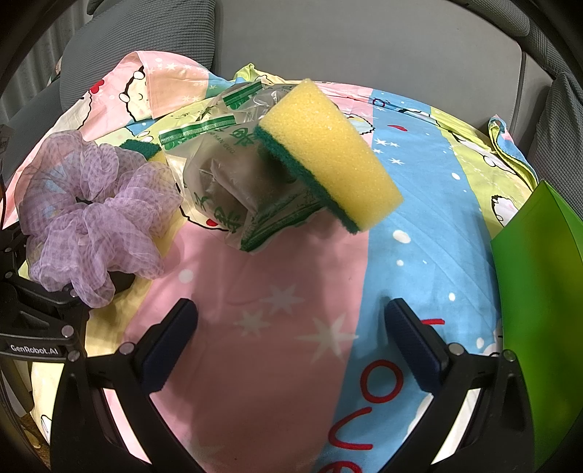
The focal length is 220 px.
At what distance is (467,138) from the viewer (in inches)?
10.97

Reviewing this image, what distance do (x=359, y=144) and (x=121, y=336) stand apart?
15.9 centimetres

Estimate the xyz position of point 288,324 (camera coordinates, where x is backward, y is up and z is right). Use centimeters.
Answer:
(-10.3, -4.2, -0.2)

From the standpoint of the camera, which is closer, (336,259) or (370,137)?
(336,259)

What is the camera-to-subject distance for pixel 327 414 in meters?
0.076

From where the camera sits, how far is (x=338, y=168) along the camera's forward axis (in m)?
0.078

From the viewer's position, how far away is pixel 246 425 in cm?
7.3

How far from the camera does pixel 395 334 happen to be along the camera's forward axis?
91 mm

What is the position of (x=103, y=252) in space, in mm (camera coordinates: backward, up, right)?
(-78, -7, -91)

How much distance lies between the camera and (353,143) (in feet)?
0.242

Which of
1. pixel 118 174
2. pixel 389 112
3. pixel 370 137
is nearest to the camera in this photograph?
pixel 118 174

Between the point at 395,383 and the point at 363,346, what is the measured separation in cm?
2.7

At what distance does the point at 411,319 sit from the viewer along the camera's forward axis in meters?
0.083

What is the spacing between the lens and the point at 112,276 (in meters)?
0.100

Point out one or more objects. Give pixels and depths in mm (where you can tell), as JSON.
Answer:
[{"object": "crumpled clear plastic bag", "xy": [226, 182]}, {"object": "cartoon-print bedsheet", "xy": [419, 218], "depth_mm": 146}, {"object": "scrunchie", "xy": [91, 211]}, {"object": "bright green plastic container", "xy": [539, 291]}]

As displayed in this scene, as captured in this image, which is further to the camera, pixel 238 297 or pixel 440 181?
pixel 440 181

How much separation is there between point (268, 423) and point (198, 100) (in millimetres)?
481

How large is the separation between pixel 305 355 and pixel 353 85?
0.475m
